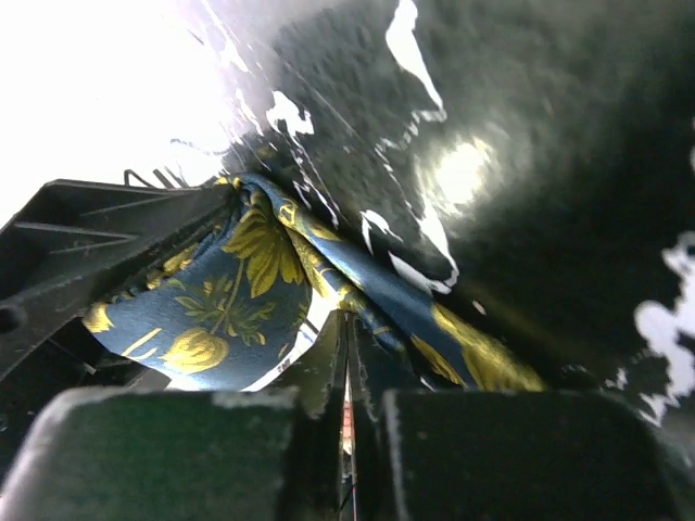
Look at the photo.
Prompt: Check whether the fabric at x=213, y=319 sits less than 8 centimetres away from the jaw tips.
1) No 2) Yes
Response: 2)

